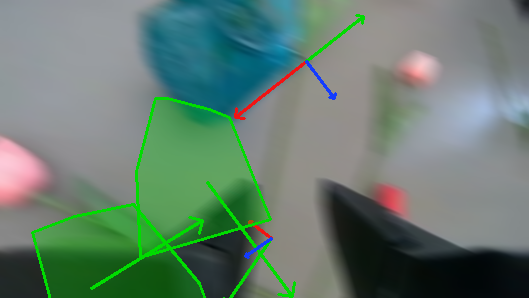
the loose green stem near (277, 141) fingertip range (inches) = 6
